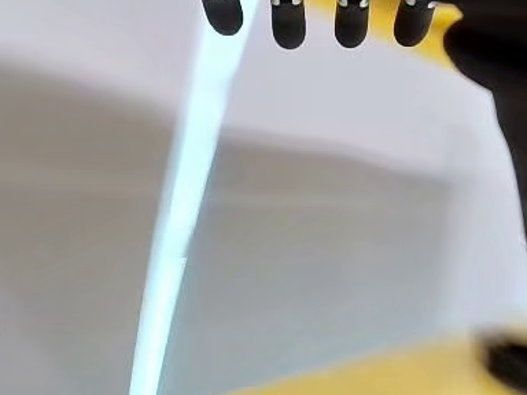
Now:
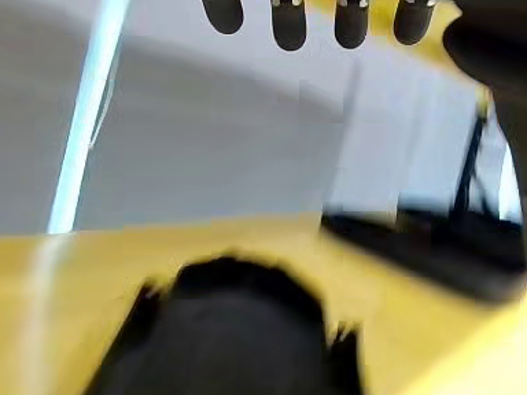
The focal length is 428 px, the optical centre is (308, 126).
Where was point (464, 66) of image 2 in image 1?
on the gripper
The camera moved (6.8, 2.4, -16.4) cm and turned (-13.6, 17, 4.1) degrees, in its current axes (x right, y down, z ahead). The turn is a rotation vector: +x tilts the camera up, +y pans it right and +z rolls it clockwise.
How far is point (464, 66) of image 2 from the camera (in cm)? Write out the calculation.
Match in image 1: it moves with the camera, so can't triangulate
Estimated depth ≈ 8.0 cm
